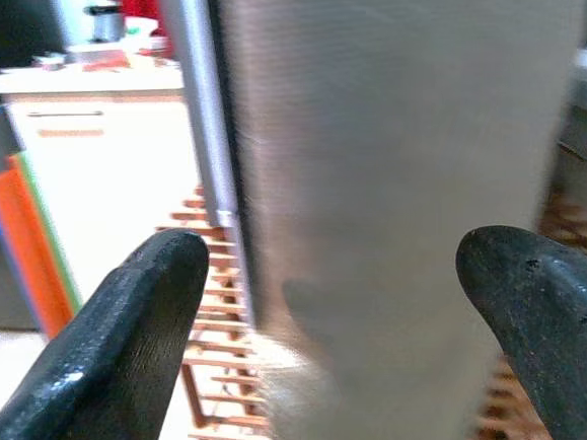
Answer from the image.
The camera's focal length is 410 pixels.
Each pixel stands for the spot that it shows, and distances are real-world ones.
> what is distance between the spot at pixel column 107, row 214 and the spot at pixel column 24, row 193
20.6 centimeters
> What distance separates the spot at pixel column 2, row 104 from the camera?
97.4 centimeters
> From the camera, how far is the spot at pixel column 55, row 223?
109.6 centimeters
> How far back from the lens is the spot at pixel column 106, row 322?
6.2 centimeters
